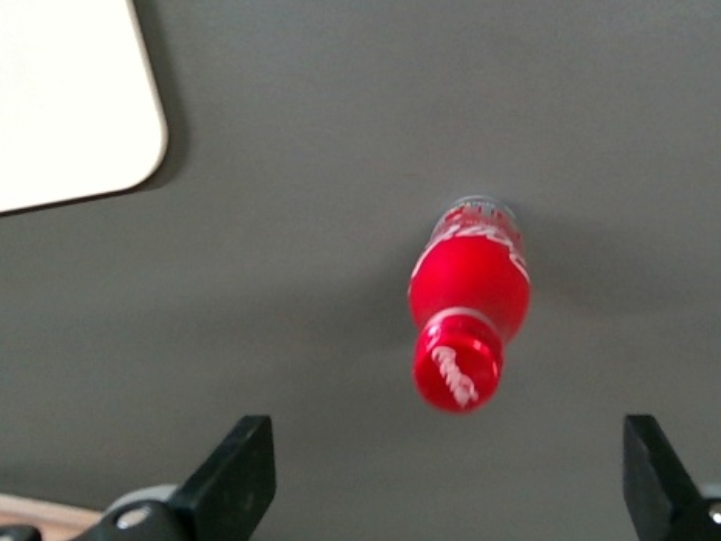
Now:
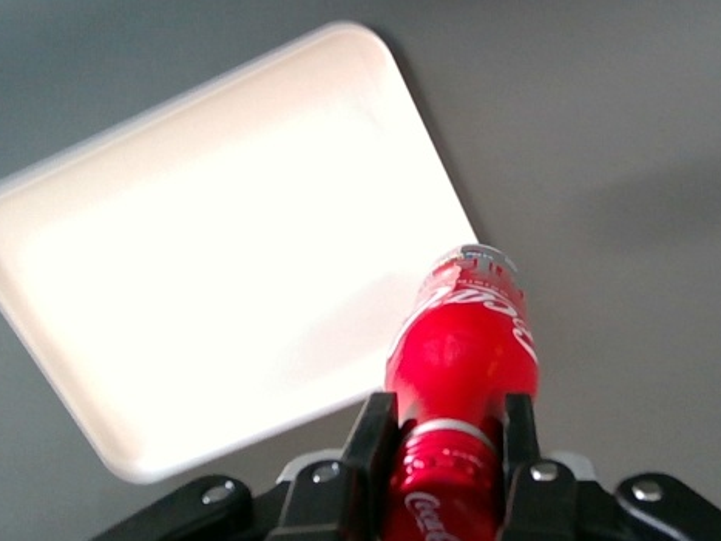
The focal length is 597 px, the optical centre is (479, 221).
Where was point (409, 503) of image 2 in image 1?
moved
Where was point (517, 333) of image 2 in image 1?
moved
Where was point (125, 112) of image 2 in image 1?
out of view
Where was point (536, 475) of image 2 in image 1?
on the gripper
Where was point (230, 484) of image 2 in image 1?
on the gripper
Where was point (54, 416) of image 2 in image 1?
out of view
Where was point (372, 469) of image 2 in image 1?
on the gripper
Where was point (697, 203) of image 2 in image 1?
[423, 35]
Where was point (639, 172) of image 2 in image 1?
out of view
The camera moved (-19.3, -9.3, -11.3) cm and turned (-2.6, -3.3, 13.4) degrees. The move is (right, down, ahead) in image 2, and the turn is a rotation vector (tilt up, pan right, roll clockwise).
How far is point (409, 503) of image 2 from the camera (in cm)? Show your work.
Same point in image 1: it moved, so can't triangulate
Depth by eye ~ 11.7 cm
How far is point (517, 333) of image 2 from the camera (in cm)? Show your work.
Same point in image 1: it moved, so can't triangulate
Depth by eye ~ 17.9 cm
